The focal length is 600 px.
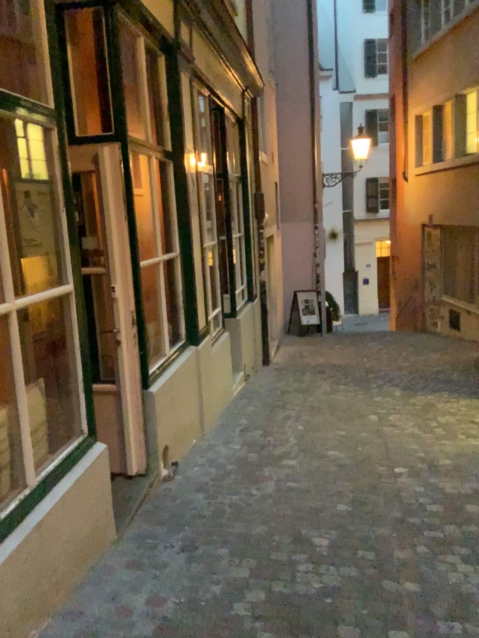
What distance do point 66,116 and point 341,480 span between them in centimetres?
276

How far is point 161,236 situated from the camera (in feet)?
14.6

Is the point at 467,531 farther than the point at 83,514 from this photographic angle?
Yes

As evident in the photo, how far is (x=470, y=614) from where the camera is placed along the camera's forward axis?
8.01ft

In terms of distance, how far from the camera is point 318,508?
3.52m

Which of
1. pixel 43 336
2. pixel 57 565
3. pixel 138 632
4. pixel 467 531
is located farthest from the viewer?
pixel 467 531

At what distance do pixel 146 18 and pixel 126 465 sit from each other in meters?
2.97

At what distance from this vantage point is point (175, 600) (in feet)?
8.25

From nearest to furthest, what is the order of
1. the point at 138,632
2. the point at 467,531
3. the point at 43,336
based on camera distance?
the point at 138,632 < the point at 43,336 < the point at 467,531

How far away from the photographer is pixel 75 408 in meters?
2.94

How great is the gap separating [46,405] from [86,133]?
1.50 meters

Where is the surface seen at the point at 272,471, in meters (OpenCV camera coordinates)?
(0.23, 1.04, 4.15)

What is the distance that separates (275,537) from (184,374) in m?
1.61

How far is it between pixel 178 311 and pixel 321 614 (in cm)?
272

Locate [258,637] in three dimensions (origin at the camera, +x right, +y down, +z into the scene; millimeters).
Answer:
(70, 1181, 2262)

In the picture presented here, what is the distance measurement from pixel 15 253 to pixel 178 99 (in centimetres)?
279

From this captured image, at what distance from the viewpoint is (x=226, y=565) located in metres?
2.82

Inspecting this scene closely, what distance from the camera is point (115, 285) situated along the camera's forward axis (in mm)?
3603

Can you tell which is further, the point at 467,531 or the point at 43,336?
the point at 467,531

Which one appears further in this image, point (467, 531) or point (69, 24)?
point (467, 531)

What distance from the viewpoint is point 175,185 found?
4771 millimetres

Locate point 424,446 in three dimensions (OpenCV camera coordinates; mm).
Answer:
(1413, 967, 4656)

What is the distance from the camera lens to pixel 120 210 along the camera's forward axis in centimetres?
361
